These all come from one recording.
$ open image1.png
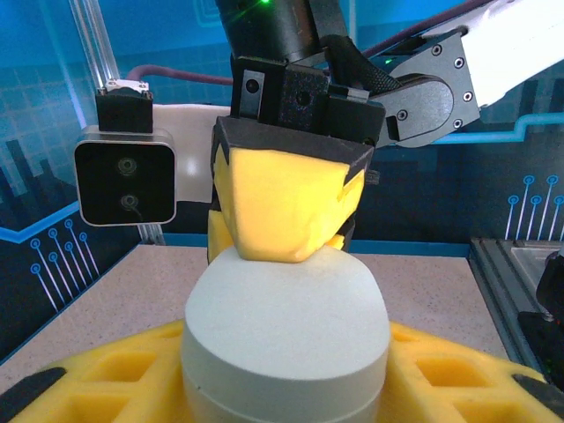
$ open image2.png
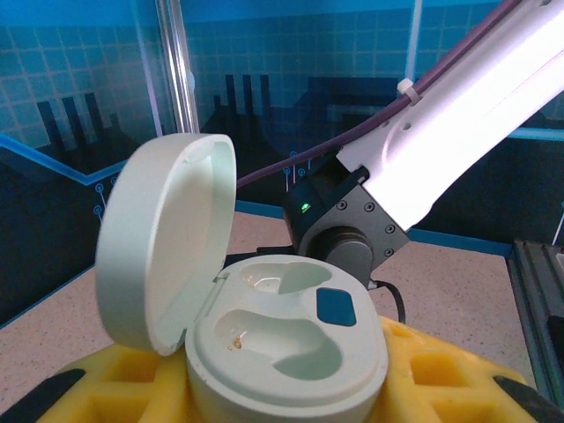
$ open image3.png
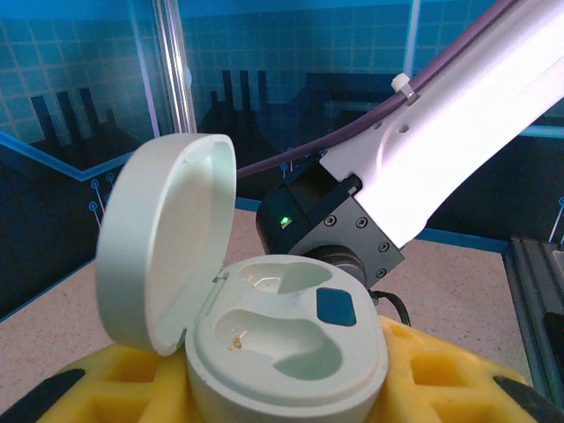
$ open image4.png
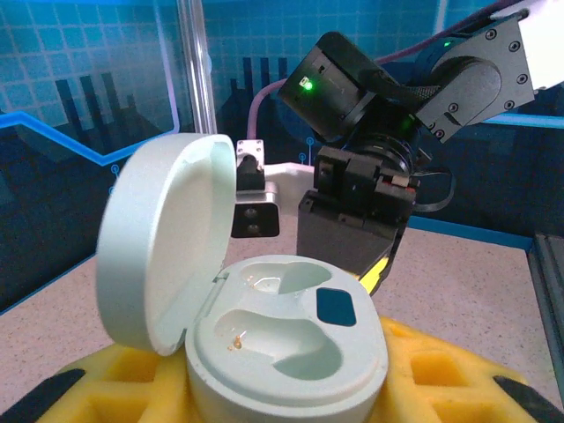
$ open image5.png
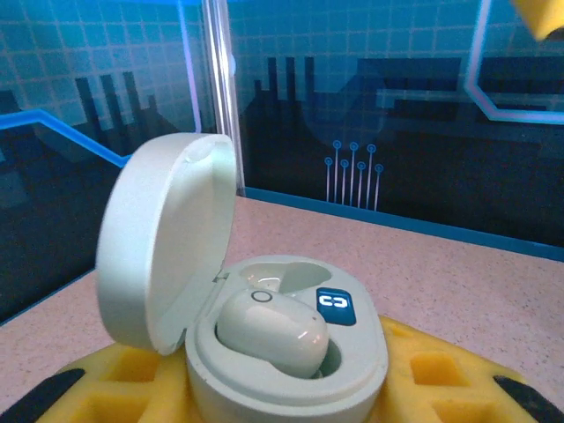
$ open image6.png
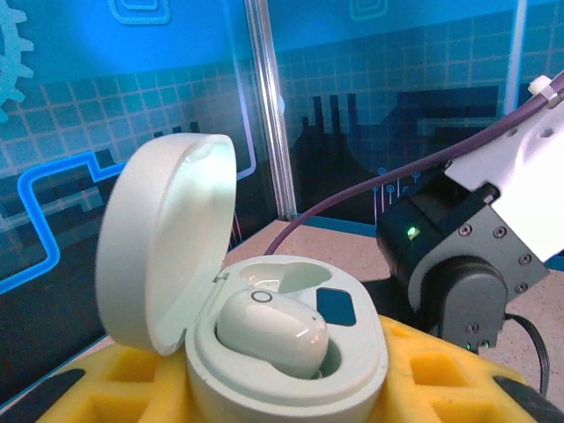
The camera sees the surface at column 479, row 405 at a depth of 5.3 centimeters.
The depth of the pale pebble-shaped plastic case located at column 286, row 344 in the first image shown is 5.4 centimeters.
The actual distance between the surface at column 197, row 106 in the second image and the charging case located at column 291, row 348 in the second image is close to 82.6 centimeters.
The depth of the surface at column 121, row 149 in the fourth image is 66.7 centimeters.
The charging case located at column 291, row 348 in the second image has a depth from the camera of 6.4 centimeters.
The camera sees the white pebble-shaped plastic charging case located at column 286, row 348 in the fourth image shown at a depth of 6.4 centimeters.
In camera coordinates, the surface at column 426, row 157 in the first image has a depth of 63.2 centimeters.
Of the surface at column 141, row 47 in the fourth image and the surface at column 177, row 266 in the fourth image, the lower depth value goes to the surface at column 177, row 266 in the fourth image.
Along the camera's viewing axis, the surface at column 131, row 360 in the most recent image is 6.8 centimeters out.
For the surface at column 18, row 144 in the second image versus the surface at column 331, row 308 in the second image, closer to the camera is the surface at column 331, row 308 in the second image.
